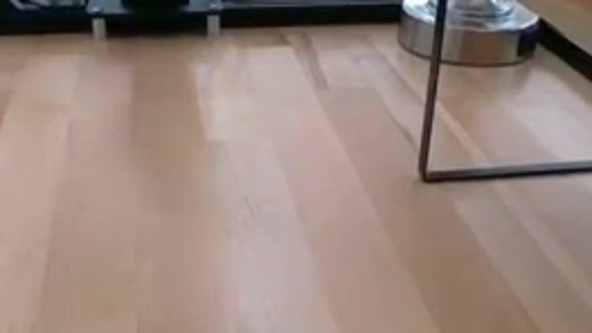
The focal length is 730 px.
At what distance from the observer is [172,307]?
361 mm

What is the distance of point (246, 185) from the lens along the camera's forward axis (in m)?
0.47

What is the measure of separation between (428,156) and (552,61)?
0.24 m

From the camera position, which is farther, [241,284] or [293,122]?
[293,122]

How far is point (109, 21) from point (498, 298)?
0.47m

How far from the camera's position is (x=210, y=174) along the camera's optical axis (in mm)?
489

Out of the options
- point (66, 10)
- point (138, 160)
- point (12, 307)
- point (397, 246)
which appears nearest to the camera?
point (12, 307)

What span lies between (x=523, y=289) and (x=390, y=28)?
0.43 meters

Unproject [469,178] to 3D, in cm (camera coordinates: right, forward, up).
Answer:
(11.6, 49.3, -0.9)

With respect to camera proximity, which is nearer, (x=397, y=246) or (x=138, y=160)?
(x=397, y=246)

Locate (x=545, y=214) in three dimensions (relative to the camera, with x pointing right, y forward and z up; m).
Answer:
(0.155, 0.453, -0.031)

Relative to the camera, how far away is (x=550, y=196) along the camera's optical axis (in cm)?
47.4

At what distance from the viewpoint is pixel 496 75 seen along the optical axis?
2.183 ft

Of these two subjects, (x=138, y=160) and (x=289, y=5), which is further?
(x=289, y=5)

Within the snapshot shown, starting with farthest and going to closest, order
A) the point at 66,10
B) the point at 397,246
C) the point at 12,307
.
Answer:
the point at 66,10 → the point at 397,246 → the point at 12,307

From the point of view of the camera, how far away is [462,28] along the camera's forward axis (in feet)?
2.17

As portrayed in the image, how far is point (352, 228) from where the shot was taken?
0.43 meters

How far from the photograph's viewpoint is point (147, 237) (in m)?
0.42

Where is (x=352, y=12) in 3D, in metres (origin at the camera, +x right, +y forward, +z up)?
(0.056, 0.751, 0.151)

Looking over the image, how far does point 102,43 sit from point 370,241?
391 mm

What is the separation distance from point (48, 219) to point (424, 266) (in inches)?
8.67

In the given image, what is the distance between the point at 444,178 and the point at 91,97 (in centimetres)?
28.7

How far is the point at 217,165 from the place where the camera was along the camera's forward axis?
0.50 meters
